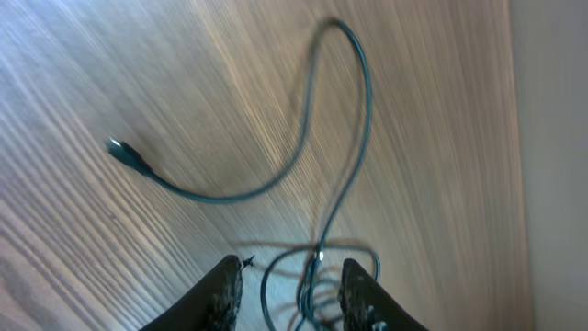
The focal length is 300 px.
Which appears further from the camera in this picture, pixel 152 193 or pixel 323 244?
pixel 323 244

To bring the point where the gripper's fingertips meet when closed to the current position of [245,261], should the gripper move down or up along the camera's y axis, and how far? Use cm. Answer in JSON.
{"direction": "down", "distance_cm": 7.5}

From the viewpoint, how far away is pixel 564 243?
0.525m

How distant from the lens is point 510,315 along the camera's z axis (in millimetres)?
649

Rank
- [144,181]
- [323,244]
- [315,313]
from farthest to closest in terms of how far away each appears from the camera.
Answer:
[315,313] > [323,244] > [144,181]

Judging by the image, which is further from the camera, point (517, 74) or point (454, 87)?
point (517, 74)

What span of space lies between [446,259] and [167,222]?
44.0cm

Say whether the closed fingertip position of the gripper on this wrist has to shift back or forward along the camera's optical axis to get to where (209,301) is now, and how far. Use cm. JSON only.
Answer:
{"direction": "back", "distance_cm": 3.1}

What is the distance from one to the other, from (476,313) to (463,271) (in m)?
0.134

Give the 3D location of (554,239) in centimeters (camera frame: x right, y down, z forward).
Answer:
(47.5, 13.3, 53.8)

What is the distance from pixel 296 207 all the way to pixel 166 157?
0.494 feet

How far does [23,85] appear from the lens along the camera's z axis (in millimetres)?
220

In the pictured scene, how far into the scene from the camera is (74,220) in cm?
25.9

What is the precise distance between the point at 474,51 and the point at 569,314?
60.5cm

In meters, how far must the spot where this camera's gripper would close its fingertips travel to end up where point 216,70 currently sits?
0.225

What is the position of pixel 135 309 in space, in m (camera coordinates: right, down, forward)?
(-0.163, 0.147, 0.303)

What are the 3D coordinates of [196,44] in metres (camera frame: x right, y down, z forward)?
(-0.086, -0.106, 0.258)

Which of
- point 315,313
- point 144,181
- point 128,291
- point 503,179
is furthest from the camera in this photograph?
point 503,179

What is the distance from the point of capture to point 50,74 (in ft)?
0.735

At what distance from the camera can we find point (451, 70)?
0.383 meters

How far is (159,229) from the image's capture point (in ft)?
0.952

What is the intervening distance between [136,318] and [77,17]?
0.282m

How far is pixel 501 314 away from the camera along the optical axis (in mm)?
631

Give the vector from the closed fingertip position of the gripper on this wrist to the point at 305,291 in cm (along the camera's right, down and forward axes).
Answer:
(1.5, 12.9, 29.3)

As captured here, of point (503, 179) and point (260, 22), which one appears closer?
point (260, 22)

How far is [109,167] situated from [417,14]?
14.13 inches

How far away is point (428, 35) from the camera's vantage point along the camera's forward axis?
1.159ft
